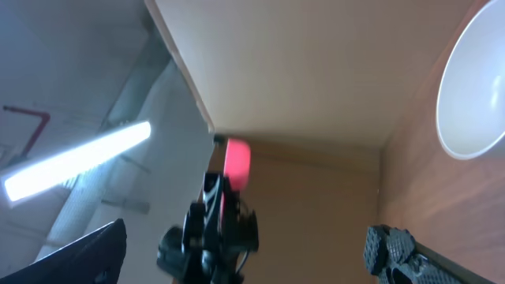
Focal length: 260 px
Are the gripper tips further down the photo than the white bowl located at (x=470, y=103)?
Yes
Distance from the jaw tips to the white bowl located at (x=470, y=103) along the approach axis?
25.0 cm
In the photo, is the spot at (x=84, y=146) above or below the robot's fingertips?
Above
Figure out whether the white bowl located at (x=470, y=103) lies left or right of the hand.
Right
